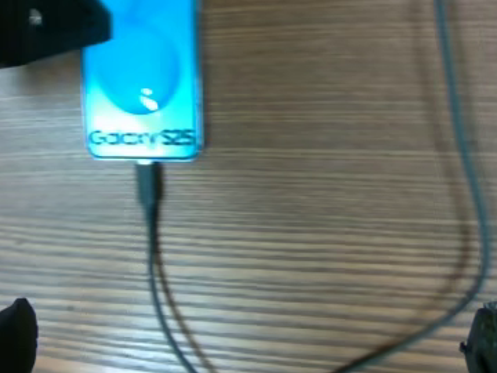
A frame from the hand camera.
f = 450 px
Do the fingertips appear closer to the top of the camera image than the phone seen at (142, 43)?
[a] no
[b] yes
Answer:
a
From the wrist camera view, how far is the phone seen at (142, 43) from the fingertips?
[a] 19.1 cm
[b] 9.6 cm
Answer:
a
